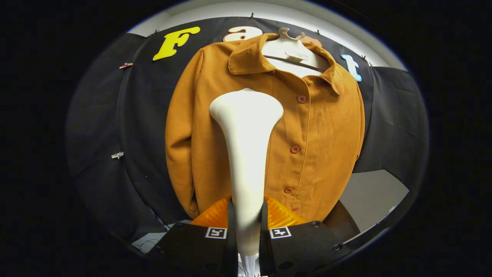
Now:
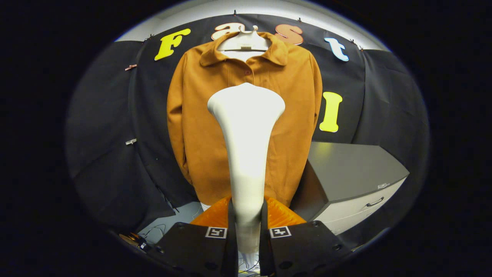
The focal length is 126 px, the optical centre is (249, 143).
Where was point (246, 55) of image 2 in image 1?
[299, 70]
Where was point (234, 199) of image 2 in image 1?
on the gripper
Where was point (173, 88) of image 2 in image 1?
[175, 103]
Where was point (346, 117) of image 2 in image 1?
hidden
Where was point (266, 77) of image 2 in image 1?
[321, 108]
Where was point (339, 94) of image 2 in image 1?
hidden
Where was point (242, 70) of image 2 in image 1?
[292, 94]
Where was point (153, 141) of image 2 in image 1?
[142, 157]
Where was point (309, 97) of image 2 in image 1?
[355, 138]
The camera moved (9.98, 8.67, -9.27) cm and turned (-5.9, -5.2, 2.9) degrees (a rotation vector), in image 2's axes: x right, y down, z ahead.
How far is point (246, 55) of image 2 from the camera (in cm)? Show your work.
Same point in image 1: (299, 70)
Lens distortion: too large to triangulate
Estimated depth ≈ 23.8 cm
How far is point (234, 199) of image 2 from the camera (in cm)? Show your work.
Same point in image 1: it moves with the camera, so can't triangulate
Estimated depth ≈ 11.3 cm
